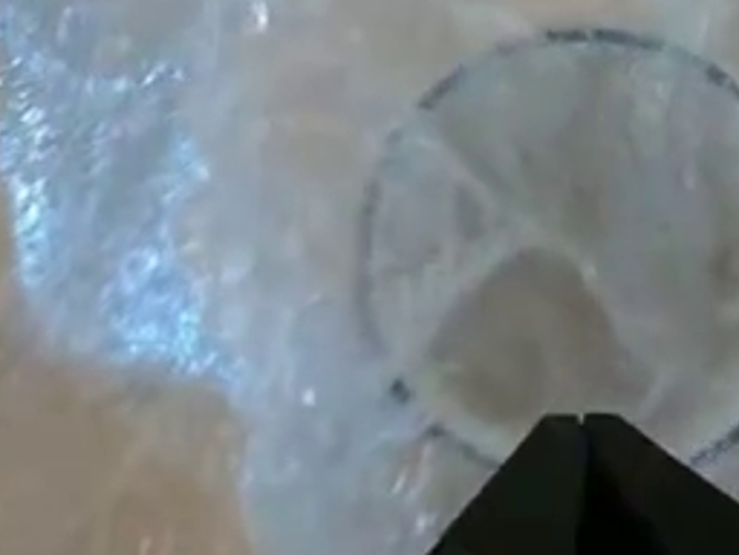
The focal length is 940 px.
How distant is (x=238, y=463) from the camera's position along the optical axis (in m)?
0.28

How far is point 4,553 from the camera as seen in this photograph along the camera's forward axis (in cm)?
28.6

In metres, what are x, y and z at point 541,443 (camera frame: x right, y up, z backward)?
(0.017, -0.017, -0.092)

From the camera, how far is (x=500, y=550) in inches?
2.73

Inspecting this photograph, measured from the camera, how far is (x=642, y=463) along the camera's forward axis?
0.09 m

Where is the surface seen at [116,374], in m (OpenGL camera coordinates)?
(-0.073, -0.029, -0.288)

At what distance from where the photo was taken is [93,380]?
0.951 ft

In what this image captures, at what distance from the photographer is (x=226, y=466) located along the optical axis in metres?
0.28

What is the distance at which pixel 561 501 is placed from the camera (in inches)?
3.09

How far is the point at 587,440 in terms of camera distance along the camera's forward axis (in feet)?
0.31

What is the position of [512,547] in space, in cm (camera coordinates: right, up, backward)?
(1.1, -2.0, -7.0)

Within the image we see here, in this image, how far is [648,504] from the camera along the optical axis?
77 millimetres
